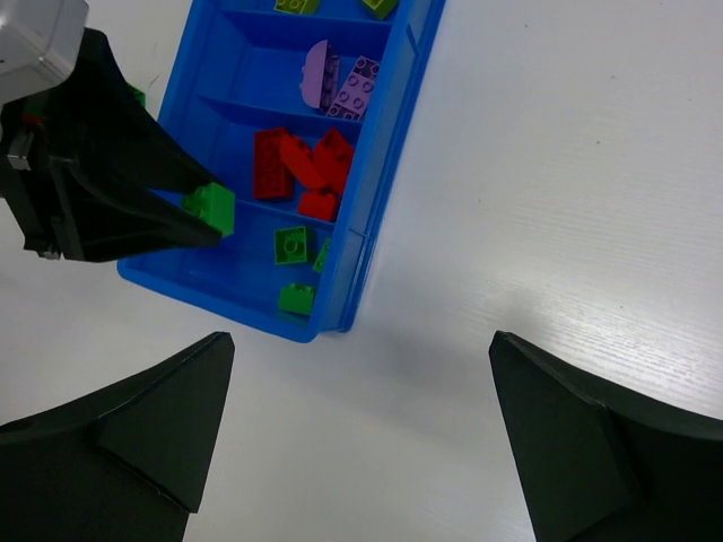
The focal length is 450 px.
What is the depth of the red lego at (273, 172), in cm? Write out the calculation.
Physical size ≈ 6.4 cm
Endpoints: (273, 129), (273, 198)
Apparent size = 198 − 129 = 69 px
Depth = focal length × physical size ÷ apparent size = 450 × 6.4 ÷ 69 = 41.7 cm
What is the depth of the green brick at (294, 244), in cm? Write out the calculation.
Physical size ≈ 3.1 cm
Endpoints: (294, 228), (294, 262)
Apparent size = 262 − 228 = 34 px
Depth = focal length × physical size ÷ apparent size = 450 × 3.1 ÷ 34 = 41.0 cm
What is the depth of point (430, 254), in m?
0.38
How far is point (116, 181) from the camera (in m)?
0.22
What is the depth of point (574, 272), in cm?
34.4
